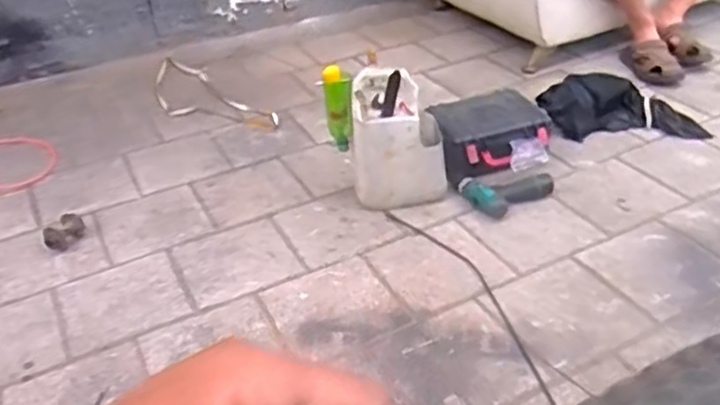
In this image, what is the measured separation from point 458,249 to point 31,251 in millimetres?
939

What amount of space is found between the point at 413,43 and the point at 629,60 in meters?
0.686

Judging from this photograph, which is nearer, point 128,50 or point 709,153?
point 709,153

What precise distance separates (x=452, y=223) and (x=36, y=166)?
106.5cm

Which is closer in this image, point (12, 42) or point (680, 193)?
point (680, 193)

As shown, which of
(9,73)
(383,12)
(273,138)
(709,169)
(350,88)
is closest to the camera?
(350,88)

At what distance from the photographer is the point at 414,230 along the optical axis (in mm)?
1512

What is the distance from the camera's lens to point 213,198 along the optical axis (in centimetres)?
164.4

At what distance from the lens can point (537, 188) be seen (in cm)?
155.5

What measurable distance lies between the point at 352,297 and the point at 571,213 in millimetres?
514

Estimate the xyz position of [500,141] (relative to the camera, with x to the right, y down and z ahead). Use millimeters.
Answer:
(328, -142, 1592)

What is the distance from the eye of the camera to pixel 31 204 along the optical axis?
65.50 inches

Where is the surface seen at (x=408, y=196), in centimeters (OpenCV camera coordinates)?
(11.1, -1.3, 155.8)

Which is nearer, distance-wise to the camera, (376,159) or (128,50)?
(376,159)

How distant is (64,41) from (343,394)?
2.216 meters

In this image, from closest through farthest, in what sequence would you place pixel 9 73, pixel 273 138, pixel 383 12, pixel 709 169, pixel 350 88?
pixel 350 88
pixel 709 169
pixel 273 138
pixel 9 73
pixel 383 12

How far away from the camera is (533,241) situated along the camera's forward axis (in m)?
1.435

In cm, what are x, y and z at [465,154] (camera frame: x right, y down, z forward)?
(24.4, -11.1, 157.9)

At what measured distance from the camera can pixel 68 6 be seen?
2.093m

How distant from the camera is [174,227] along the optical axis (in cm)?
155.2

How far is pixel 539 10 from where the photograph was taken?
200.2cm

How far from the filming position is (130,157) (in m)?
1.787

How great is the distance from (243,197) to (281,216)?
0.411 ft
